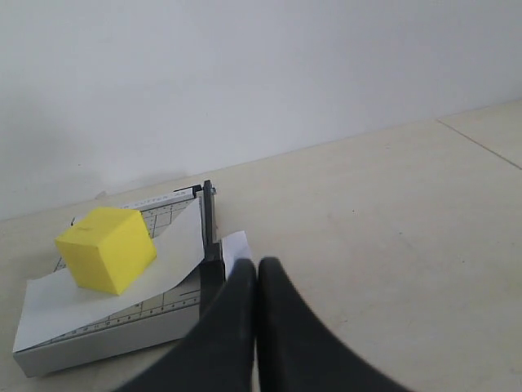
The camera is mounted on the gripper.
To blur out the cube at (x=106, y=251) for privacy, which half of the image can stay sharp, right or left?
right
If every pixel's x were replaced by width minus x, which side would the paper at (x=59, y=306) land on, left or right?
right
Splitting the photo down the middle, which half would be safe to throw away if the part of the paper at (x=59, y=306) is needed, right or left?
right
